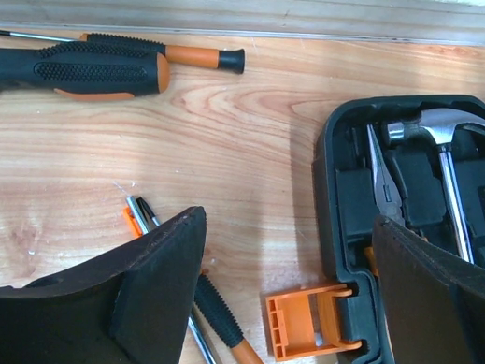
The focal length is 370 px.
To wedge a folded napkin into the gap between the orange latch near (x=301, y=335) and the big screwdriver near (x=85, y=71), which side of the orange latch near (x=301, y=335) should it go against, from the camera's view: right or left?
left
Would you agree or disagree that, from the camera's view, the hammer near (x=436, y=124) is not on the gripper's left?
agree
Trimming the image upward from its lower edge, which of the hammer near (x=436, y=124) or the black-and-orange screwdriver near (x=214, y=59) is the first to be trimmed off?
the hammer
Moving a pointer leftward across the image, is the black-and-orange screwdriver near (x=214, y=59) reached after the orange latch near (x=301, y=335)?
yes
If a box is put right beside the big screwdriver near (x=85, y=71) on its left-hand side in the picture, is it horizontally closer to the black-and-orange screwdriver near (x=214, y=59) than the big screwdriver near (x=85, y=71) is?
no
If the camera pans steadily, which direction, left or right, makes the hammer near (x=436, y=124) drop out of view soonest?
left
